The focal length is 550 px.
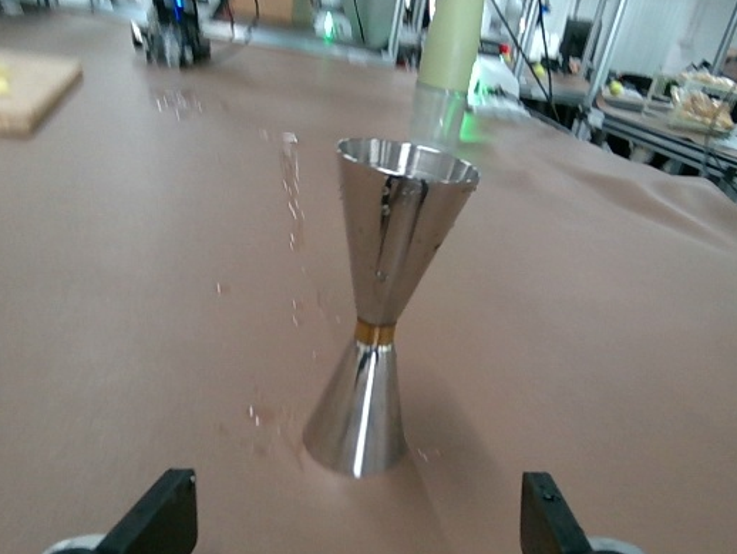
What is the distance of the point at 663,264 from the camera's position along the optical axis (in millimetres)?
485

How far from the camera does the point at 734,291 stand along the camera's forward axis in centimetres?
45.0

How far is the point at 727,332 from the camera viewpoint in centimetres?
37.3

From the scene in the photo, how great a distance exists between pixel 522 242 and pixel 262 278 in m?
0.240

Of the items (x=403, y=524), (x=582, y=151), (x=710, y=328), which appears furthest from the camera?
(x=582, y=151)

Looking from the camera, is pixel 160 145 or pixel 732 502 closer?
pixel 732 502

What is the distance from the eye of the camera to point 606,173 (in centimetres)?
78.8

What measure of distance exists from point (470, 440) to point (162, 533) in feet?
0.446

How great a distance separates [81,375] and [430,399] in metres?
0.148

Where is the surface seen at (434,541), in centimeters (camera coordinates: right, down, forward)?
(2.2, 8.9, 18.3)

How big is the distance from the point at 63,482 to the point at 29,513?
0.014 metres

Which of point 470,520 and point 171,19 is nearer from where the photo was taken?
point 470,520

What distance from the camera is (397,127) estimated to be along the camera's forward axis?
0.860 meters

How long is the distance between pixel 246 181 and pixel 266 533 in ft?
1.202

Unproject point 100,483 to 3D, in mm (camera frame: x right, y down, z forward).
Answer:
(-88, 68, 185)

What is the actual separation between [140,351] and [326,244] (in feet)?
0.564

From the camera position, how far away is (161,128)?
1.992ft

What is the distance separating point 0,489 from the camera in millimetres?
177

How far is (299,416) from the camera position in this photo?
0.229 metres

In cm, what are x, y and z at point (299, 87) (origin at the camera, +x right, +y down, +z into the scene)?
(-13.3, -36.8, 107.5)

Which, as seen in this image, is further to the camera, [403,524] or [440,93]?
[440,93]

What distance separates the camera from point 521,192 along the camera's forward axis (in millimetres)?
627

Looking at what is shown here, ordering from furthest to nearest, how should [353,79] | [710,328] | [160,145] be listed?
[353,79]
[160,145]
[710,328]
